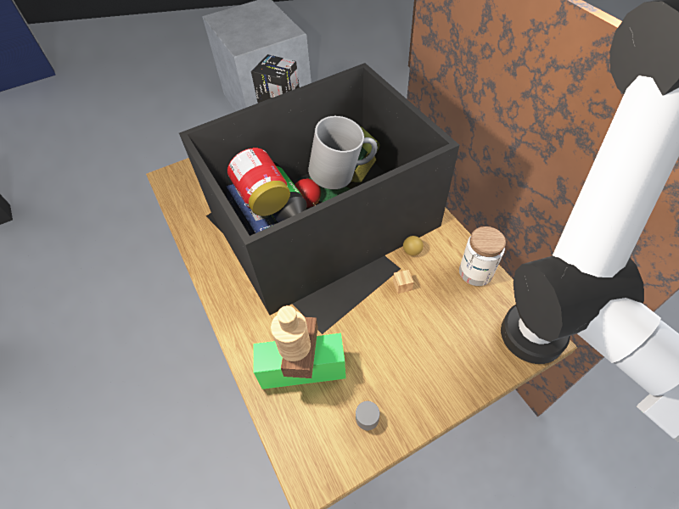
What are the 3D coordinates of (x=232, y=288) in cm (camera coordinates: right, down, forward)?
(-20.9, 6.5, 88.3)

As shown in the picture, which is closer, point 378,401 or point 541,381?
point 378,401

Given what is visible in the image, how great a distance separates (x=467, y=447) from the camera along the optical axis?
4.639ft

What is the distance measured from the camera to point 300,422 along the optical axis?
2.391ft

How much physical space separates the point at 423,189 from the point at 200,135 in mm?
420

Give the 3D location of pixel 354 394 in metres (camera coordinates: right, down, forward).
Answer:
(0.025, 0.233, 0.752)

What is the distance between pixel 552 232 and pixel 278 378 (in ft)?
2.327

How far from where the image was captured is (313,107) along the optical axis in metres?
0.925

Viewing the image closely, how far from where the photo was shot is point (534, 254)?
1.130 m

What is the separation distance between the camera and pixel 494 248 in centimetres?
78.0

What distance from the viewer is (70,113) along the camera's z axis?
2.489 metres

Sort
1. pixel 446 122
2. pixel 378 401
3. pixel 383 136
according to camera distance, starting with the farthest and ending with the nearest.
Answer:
1. pixel 446 122
2. pixel 383 136
3. pixel 378 401

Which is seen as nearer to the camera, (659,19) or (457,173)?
(659,19)

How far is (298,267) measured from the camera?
781 millimetres

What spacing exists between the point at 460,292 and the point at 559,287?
43.5 cm

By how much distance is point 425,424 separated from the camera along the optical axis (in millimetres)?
720

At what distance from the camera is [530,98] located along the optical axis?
0.931 metres

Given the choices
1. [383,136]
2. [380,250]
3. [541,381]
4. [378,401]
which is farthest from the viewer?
[541,381]

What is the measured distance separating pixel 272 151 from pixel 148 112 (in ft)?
6.063

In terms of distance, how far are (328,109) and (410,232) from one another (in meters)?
0.311

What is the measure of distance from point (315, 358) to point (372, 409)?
4.69 inches

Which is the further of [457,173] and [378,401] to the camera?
[457,173]

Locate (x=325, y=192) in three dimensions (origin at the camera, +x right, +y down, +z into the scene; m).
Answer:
(-0.030, -0.133, 0.977)
